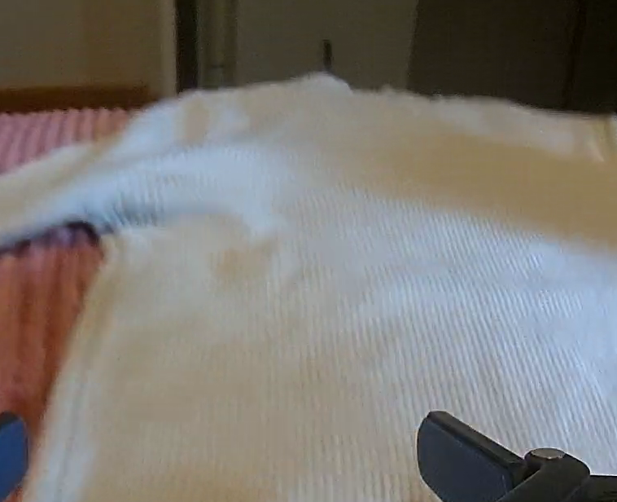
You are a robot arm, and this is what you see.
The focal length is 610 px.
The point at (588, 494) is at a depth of 9 cm.
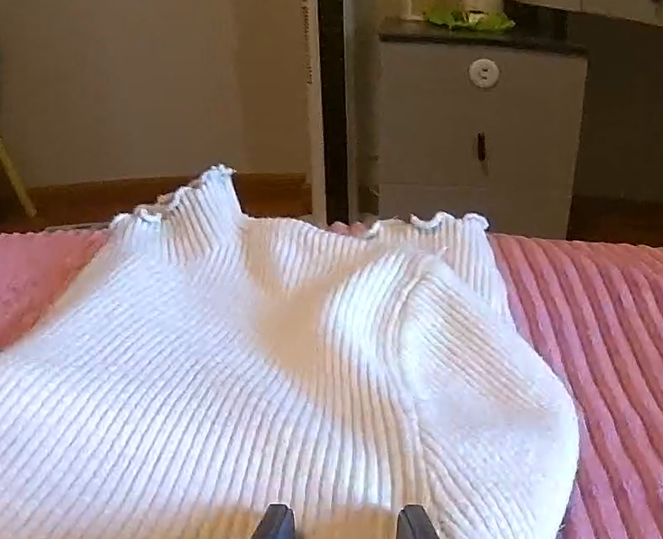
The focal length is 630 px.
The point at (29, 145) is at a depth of 175 cm.
